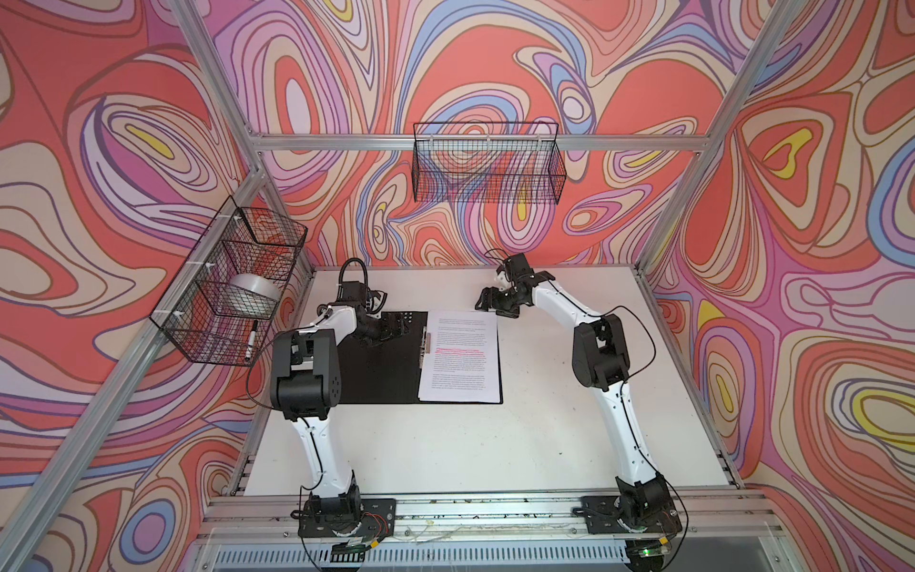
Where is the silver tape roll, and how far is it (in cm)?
(256, 295), 71.3 cm
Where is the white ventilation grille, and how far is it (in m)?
(603, 555), 0.710 m
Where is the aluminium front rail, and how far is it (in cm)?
(743, 515), 77.0 cm
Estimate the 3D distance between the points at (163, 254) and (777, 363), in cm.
125.7
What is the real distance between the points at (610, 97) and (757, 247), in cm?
49.6
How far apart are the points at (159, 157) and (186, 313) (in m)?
0.295
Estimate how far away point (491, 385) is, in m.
0.944
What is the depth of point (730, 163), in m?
0.874
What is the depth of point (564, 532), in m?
0.738
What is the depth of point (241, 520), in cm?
75.4
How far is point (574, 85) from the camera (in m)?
0.858
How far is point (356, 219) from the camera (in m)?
1.124
